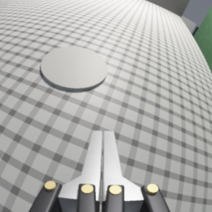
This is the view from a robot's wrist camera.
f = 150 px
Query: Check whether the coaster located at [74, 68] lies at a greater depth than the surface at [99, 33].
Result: No.
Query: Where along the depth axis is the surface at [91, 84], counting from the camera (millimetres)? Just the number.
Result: 197
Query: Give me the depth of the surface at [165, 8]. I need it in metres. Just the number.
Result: 0.854
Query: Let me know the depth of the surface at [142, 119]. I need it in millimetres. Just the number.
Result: 187
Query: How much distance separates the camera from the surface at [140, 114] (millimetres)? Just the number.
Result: 192
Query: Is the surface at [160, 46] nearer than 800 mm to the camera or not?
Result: Yes.
